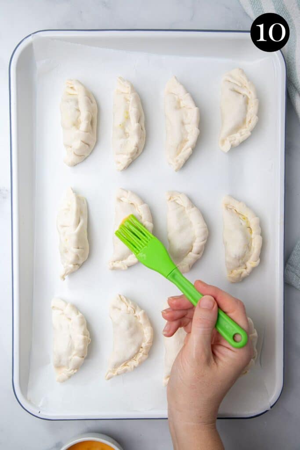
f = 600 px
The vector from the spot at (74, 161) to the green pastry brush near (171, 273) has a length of 16.6 centimeters.
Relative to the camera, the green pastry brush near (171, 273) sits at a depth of 60.8 centimeters.
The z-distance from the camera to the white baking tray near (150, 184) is 66.7 centimeters.
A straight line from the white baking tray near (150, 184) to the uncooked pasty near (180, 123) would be 7.5 centimeters long.
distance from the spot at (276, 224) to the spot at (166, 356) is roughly 18.9 centimeters
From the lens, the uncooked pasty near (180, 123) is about 65.7 centimeters away.
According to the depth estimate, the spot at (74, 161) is 65.6 centimeters from the camera.
